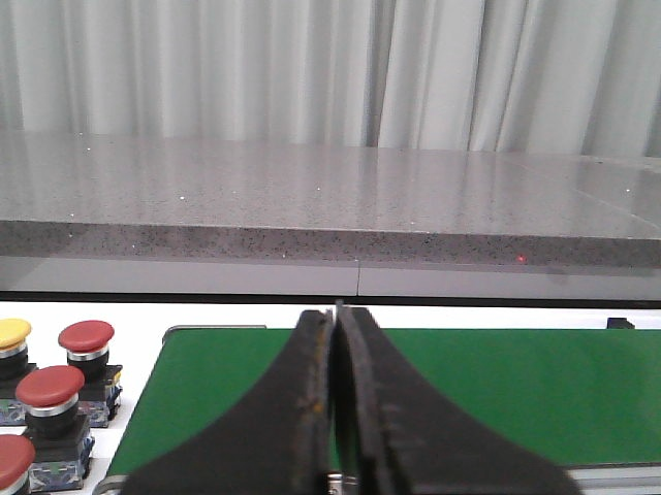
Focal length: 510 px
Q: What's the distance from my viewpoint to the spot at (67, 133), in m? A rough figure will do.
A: I'd estimate 1.15 m.
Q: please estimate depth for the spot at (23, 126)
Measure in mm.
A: About 1136 mm from the camera.
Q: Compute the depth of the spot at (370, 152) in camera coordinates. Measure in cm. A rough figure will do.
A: It's about 113 cm away.
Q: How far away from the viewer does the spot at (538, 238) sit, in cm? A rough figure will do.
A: That's 59 cm.
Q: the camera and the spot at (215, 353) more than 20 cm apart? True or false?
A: True.
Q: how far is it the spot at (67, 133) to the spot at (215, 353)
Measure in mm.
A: Straight line: 973 mm.
